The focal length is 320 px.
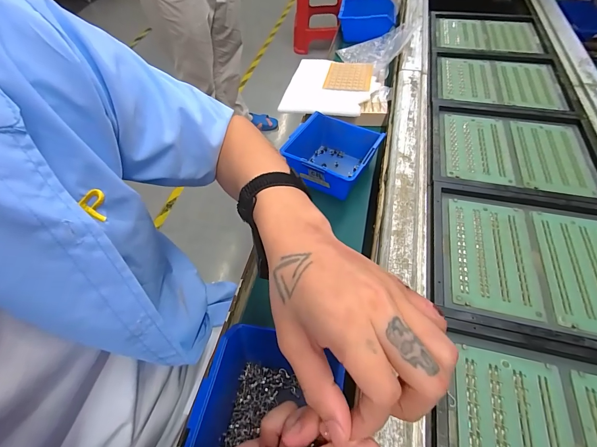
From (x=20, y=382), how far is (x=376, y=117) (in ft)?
1.817

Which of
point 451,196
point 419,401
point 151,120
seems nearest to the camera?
point 419,401

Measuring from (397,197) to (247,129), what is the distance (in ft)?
0.655

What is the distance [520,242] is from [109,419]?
45.5 cm

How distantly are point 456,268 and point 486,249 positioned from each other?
4.6cm

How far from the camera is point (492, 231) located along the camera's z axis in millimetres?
371

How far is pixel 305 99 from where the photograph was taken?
0.559 meters

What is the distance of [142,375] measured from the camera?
346 millimetres

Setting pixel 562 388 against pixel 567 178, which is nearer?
pixel 562 388

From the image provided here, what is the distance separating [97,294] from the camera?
209mm

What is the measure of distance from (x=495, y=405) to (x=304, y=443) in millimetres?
177

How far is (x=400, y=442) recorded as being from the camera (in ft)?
0.833

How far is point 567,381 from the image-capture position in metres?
0.281

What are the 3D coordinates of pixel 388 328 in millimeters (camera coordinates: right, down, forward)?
(48, 56, 173)

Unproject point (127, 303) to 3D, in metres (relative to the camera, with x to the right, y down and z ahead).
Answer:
(-0.119, 0.055, 0.224)

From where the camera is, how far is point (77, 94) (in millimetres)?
197

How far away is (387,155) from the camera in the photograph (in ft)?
1.485

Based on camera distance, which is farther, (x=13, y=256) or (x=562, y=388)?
(x=562, y=388)

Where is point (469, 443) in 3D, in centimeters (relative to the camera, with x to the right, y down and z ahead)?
(13.5, 17.3, 25.8)

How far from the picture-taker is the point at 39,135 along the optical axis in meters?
0.185

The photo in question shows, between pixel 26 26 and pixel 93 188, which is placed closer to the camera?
pixel 26 26

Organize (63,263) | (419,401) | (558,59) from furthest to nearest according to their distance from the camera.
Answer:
(558,59)
(63,263)
(419,401)

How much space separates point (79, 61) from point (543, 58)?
0.720 metres
